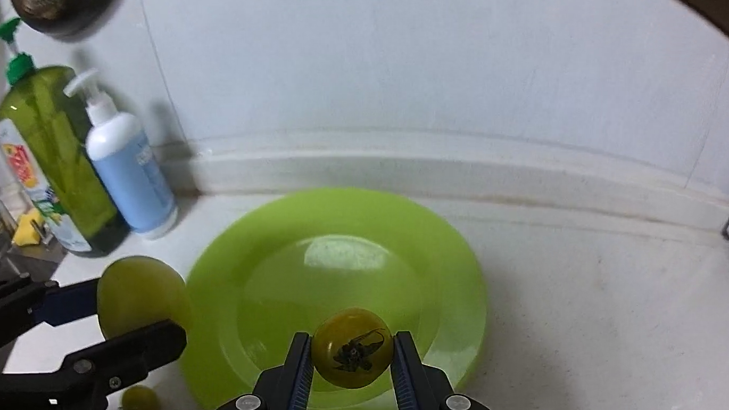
**Question:** A caption banner slides in from one edge of the photo. From which edge, bottom or top, must it come to cover the white-and-blue pump bottle @ (121, 154) before the small yellow-green fruit @ (351, 346)?
**Answer:** top

**Question:** Listing them right to left as the camera sees them, which should I name first, the white-and-blue pump bottle @ (121, 154) or the small yellow-green fruit @ (351, 346)?
**Answer:** the small yellow-green fruit

**Question:** In a mirrored, selfie-style preview of this shot, which way from the small yellow-green fruit @ (351, 346) is the white-and-blue pump bottle @ (121, 154): left or right?
**Answer:** right

**Question:** If the white-and-blue pump bottle @ (121, 154) gets picked up only if it is not farther from the camera than the small yellow-green fruit @ (351, 346), does the white-and-blue pump bottle @ (121, 154) get picked up?
**Answer:** no

